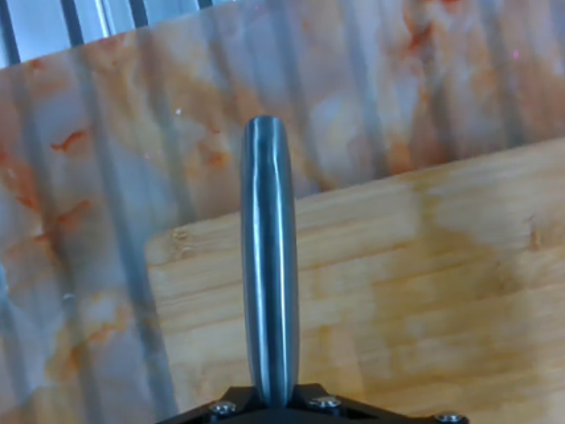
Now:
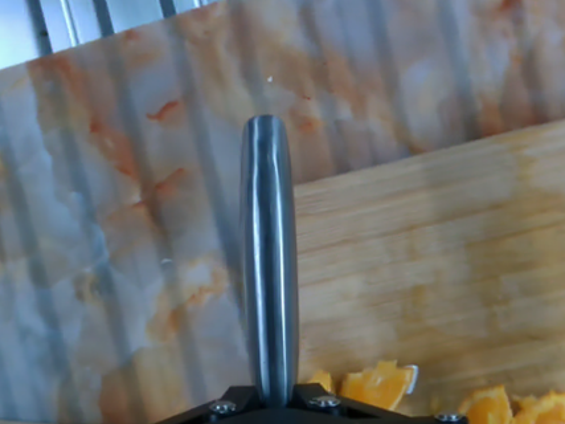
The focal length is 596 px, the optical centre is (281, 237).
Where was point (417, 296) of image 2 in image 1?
[322, 335]
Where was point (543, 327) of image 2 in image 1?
[449, 369]
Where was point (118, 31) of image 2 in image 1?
[24, 60]
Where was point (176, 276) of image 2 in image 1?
[78, 312]
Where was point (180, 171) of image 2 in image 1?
[85, 203]
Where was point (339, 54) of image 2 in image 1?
[249, 89]
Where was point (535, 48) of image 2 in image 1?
[444, 86]
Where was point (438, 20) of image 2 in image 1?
[348, 57]
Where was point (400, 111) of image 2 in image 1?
[309, 147]
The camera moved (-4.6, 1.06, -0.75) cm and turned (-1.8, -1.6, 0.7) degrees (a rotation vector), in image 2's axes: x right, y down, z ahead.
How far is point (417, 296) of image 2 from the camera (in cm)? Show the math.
Same point in image 1: (322, 335)
Lens distortion: small
Without the rotation = (322, 335) rotated by (1.8, 1.6, -0.7) degrees = (340, 315)
Parallax in x = 340 - 417 = -77 px
Pixels from centre = 340 - 281 = 59 px
Depth = (focal length * move right - pixels from centre * move ahead) / parallax = (596 * (-4.6) - 59 * (-0.75)) / (-77) = (-2741.6 - (-44.25)) / (-77) = -2697.35 / (-77) = 35.0 cm
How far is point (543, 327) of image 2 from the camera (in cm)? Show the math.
Same point in image 1: (449, 369)
Lens distortion: small
Without the rotation = (449, 369) rotated by (1.8, 1.6, -0.7) degrees = (467, 348)
Parallax in x = 467 - 543 = -76 px
Pixels from centre = 467 - 281 = 186 px
Depth = (focal length * move right - pixels from centre * move ahead) / parallax = (596 * (-4.6) - 186 * (-0.75)) / (-76) = (-2741.6 - (-139.5)) / (-76) = -2602.1 / (-76) = 34.2 cm
